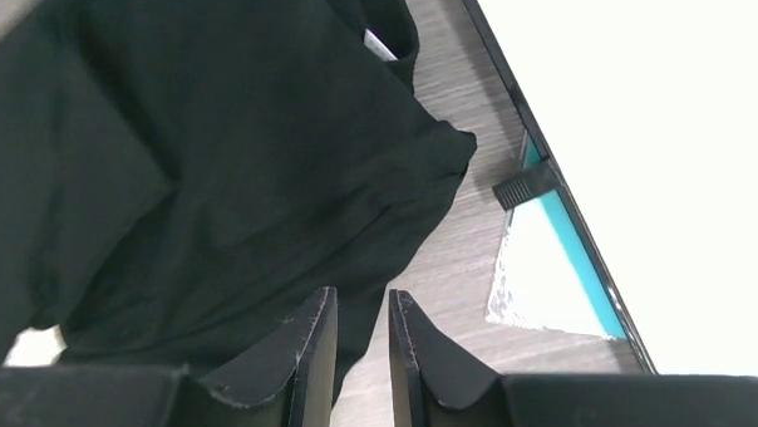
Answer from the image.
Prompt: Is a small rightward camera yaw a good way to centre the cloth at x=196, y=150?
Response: No.

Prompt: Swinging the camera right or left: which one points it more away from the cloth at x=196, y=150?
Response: Right.

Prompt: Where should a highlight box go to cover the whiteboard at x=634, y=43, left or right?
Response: Right.

